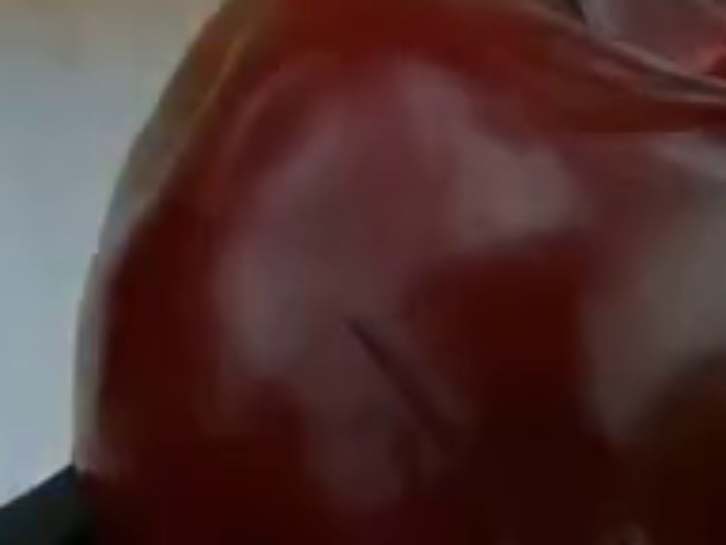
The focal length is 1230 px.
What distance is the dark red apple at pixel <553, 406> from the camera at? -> about 7.5 cm
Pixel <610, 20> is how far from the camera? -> about 8.6 cm
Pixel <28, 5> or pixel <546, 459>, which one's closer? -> pixel <546, 459>
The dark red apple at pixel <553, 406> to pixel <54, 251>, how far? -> about 25.5 cm
